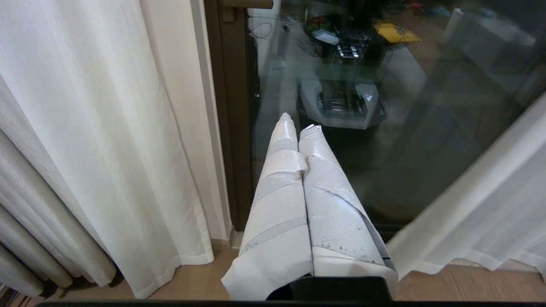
depth at pixel x=389, y=87 - 87.7 centimetres
depth at pixel x=85, y=256 - 100.9 centimetres
depth at pixel x=156, y=21 - 65.3 centimetres
depth at pixel x=438, y=137 - 99.2 centimetres
depth at pixel x=44, y=31 - 53.2 centimetres
depth at pixel x=359, y=111 - 94.7 centimetres
